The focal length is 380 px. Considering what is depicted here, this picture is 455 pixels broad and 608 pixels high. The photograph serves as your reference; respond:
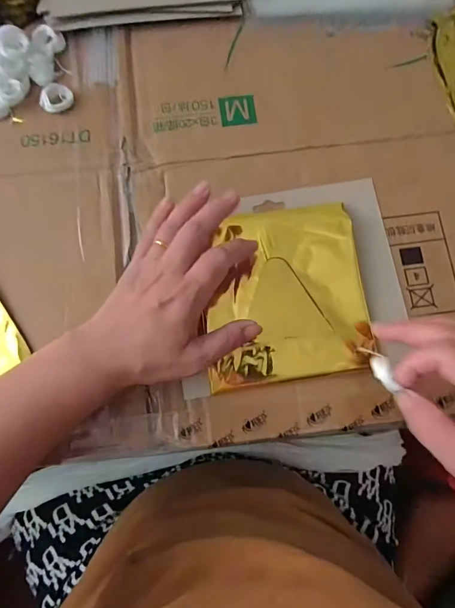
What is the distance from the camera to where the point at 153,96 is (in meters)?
0.366

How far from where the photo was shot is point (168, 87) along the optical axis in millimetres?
370

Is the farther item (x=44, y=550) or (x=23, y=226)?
(x=44, y=550)

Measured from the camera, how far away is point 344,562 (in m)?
0.288

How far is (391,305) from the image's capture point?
0.314m

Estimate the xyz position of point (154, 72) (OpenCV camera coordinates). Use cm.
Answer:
(-7.2, -22.9, 37.4)

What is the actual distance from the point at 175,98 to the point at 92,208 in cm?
13.7

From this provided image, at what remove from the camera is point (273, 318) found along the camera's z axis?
31.1cm

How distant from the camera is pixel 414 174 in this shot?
346 millimetres

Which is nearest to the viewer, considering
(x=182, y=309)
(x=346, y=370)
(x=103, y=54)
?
(x=182, y=309)

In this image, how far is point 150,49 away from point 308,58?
0.159m

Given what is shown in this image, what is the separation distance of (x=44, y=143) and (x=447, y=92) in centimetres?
39.0

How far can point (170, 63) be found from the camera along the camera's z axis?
14.88 inches

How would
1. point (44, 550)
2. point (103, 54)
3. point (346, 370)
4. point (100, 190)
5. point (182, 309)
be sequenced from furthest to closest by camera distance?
1. point (44, 550)
2. point (103, 54)
3. point (100, 190)
4. point (346, 370)
5. point (182, 309)

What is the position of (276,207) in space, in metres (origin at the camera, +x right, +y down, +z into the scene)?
(0.044, -0.086, 0.334)

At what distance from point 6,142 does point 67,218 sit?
10.6 cm

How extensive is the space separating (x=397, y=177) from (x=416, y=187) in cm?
2.0

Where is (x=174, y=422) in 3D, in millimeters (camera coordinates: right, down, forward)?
(-42, 94, 301)

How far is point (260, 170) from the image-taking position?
1.151 feet

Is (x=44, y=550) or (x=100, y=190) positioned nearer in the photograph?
(x=100, y=190)

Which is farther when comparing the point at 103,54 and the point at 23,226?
the point at 103,54

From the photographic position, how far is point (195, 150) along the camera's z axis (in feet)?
1.155
